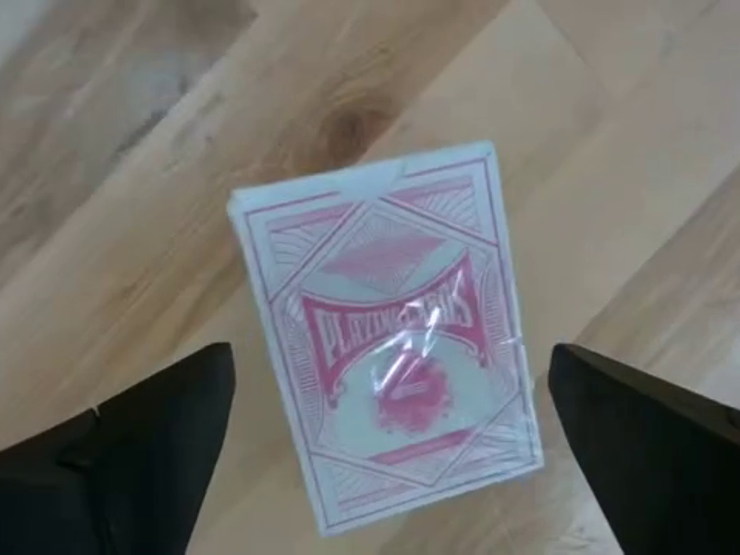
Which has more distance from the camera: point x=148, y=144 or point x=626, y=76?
point x=626, y=76
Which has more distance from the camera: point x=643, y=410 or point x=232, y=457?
point x=232, y=457
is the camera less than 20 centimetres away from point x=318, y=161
yes
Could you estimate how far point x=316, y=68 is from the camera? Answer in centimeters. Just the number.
13.2
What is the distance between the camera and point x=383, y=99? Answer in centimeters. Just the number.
13.7
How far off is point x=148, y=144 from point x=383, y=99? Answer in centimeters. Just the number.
6.3
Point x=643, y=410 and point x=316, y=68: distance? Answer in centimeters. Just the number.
10.9
